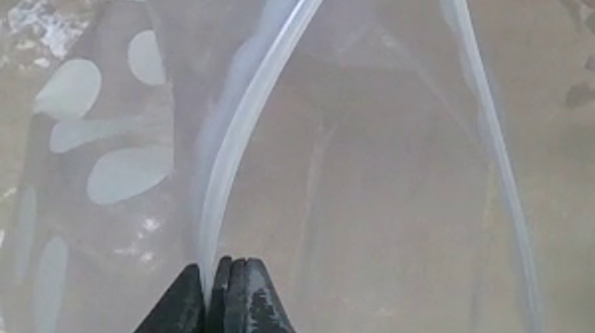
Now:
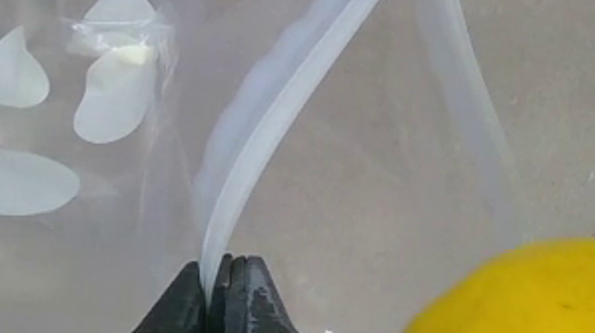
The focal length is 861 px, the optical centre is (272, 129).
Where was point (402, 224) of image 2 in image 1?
[403, 313]
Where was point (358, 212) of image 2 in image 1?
[374, 298]
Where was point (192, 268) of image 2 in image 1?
on the gripper
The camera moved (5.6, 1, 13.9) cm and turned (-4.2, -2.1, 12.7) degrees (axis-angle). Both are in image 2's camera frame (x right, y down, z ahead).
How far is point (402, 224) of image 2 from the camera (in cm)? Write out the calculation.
Match in image 1: (403, 313)
Lens distortion: small
Without the rotation = (403, 313) rotated by (4.2, 2.1, -12.7) degrees = (464, 213)
Disparity in x = 464 - 402 = 62 px
Pixels from centre = 464 - 272 = 192 px
Depth = (focal length * move right - pixels from centre * move ahead) / disparity = (861 * 5.6 - 192 * 13.9) / 62 = (4821.6 - 2668.8) / 62 = 2152.8 / 62 = 34.7 cm
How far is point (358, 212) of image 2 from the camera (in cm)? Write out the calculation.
Match in image 1: (374, 298)
Lens distortion: small
Without the rotation = (374, 298) rotated by (4.2, 2.1, -12.7) degrees = (432, 205)
Disparity in x = 432 - 358 = 74 px
Pixels from centre = 432 - 272 = 160 px
Depth = (focal length * move right - pixels from centre * move ahead) / disparity = (861 * 5.6 - 160 * 13.9) / 74 = (4821.6 - 2224) / 74 = 2597.6 / 74 = 35.1 cm
